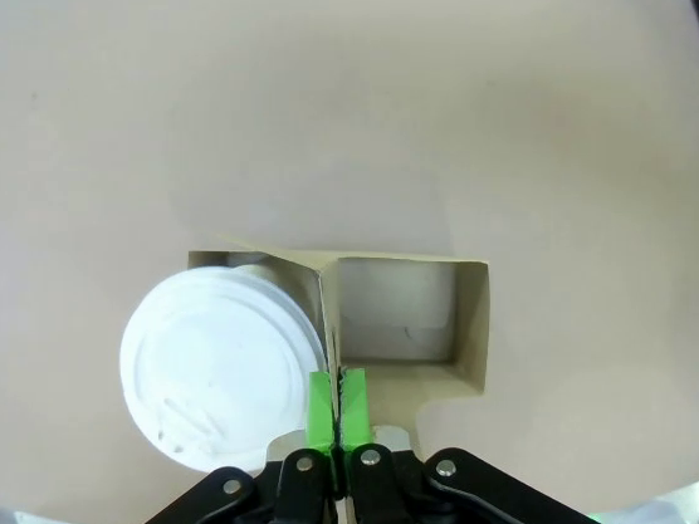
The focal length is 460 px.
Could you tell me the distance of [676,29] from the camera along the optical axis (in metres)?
0.34

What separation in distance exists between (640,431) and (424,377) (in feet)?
0.76

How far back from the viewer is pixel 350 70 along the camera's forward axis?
1.135ft

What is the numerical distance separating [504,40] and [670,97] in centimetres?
18.2

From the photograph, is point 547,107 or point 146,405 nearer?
point 146,405

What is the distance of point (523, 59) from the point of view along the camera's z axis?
346 mm

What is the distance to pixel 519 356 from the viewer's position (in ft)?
1.15

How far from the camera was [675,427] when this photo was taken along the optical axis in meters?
0.35

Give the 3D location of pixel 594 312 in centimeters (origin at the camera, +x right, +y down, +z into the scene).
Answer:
(20.9, 4.1, 34.9)

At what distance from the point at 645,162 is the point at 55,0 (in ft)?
1.95

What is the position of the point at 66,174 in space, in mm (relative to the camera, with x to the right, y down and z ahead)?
(-252, -81, 347)

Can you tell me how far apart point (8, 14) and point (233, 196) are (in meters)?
0.36

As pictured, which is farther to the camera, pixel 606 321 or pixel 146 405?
pixel 606 321

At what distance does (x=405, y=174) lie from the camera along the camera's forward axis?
13.68 inches

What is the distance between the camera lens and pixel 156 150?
1.139ft

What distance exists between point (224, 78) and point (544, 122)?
0.27 meters

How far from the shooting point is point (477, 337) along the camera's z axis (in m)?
0.33

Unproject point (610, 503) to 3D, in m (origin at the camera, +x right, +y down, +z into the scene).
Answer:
(0.261, 0.234, 0.353)

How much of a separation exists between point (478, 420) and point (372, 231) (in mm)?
177

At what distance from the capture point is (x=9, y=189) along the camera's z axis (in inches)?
13.66

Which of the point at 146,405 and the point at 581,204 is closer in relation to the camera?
the point at 146,405
